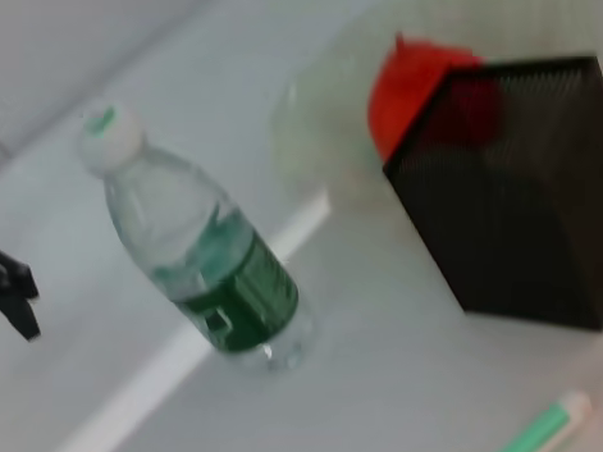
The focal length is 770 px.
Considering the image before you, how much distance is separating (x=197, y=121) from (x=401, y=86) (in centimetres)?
29.4

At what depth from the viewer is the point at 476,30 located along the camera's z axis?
0.555 m

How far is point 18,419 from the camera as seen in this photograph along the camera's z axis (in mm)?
527

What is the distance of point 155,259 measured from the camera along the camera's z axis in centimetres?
38.4

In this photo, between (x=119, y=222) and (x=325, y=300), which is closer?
(x=119, y=222)

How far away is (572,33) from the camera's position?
1.700ft

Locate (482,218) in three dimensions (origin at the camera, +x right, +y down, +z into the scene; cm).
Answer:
(7.7, -0.3, 33.6)

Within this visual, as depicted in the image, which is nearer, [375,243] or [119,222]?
[119,222]

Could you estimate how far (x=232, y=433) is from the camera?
425 millimetres

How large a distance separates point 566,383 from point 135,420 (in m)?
0.255

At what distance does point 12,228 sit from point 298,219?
13.87 inches

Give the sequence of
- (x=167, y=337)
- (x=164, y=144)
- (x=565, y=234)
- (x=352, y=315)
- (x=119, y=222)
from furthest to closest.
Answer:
1. (x=164, y=144)
2. (x=167, y=337)
3. (x=352, y=315)
4. (x=119, y=222)
5. (x=565, y=234)

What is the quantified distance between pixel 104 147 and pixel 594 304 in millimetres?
231

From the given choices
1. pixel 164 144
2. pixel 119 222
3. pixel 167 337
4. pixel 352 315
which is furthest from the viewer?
pixel 164 144

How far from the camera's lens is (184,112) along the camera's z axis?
76.1 cm

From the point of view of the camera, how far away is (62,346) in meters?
0.565

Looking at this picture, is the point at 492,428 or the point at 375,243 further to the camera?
the point at 375,243

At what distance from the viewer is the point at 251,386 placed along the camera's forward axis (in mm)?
444

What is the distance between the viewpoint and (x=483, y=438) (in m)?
0.353

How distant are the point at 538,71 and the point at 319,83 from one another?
0.796 ft

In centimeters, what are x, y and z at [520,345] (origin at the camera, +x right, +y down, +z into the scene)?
(10.6, 5.8, 37.9)

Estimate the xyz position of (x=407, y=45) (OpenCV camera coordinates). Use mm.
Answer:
(66, -113, 492)

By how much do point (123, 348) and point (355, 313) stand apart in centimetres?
17.7
